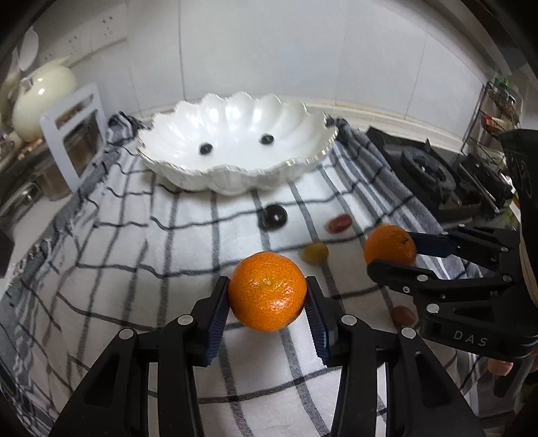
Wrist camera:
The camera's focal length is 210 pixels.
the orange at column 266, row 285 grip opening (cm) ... 4.1
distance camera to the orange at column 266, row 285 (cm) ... 9.8
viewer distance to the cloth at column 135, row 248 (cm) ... 19.7
